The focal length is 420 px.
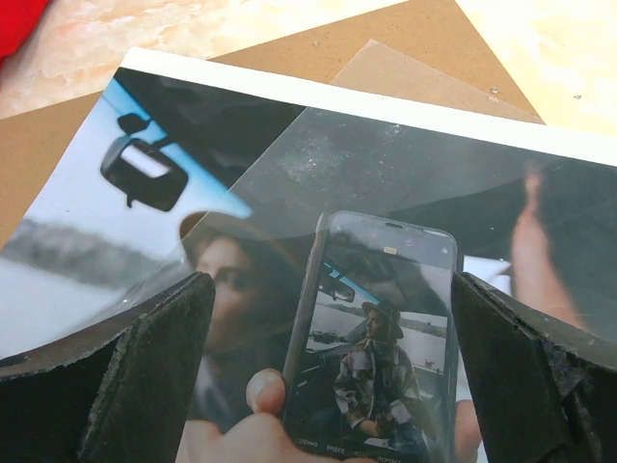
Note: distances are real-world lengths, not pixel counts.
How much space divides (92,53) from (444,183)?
241 mm

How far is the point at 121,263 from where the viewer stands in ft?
0.67

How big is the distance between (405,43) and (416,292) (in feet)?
0.52

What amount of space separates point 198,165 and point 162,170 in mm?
19

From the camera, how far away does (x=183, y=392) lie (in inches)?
4.86

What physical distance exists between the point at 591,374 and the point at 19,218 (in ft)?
0.83

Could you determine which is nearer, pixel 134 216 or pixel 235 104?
pixel 134 216

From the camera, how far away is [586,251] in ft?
0.61

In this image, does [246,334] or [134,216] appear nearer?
[246,334]

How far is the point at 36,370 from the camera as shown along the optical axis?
0.223ft

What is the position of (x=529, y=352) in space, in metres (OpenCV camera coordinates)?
(0.048, 0.026, 0.087)

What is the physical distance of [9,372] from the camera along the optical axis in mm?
64

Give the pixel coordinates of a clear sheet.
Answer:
(494,193)

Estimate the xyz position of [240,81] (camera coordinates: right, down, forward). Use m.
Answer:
(-0.040, -0.089, 0.250)

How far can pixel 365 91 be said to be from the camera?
238 millimetres

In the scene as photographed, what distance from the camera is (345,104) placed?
23.5 cm

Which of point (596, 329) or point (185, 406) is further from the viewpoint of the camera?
point (596, 329)

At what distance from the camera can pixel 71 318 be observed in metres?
0.20
